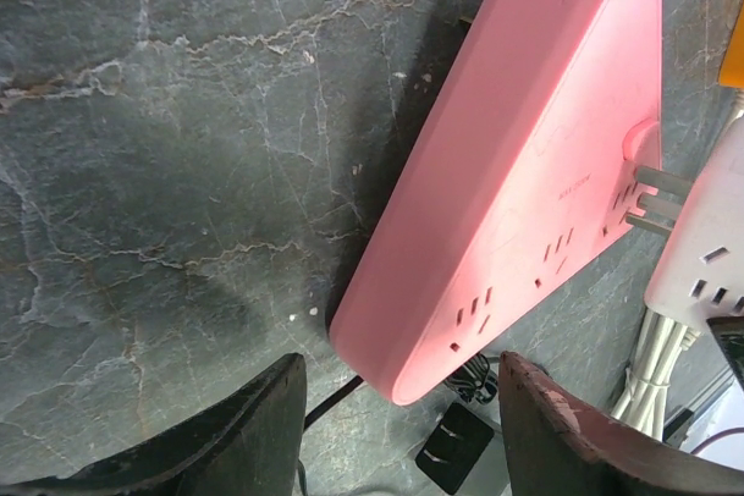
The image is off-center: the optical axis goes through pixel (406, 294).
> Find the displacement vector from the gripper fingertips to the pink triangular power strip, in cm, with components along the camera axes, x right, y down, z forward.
(3.1, -4.6, -1.3)
